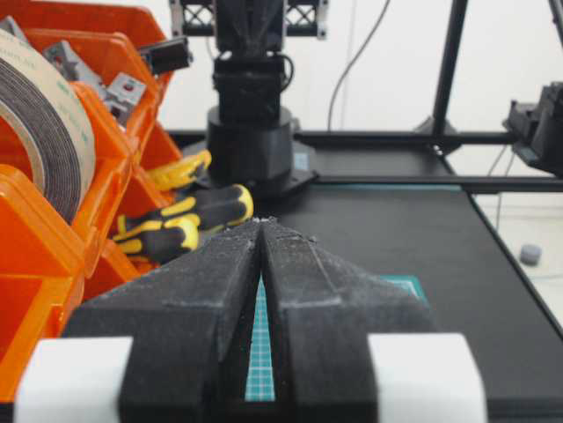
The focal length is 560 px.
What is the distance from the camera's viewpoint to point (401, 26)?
180.8 cm

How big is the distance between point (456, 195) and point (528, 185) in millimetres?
117

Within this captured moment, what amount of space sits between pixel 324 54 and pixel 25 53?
5.440 feet

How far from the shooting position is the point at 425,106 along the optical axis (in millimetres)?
1930

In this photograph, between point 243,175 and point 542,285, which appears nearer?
point 243,175

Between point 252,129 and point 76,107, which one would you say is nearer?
point 76,107

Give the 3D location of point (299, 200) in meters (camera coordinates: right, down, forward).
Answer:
(0.039, -0.010, 0.766)

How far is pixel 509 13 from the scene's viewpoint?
1.751m

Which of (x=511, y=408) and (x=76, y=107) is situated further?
(x=76, y=107)

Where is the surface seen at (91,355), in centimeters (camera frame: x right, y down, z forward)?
(-2.8, 2.3, 8.8)

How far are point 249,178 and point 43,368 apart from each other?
0.684 metres

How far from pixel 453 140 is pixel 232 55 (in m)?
0.419

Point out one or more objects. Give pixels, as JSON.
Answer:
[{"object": "yellow-and-black screwdrivers", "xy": [181, 221]}]

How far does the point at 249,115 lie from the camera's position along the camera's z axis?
2.535 feet

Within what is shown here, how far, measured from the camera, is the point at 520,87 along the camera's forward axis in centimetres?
186.5

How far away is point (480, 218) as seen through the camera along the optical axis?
73.9cm

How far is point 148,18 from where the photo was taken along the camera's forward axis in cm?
46.8

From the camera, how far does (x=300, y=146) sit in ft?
2.866
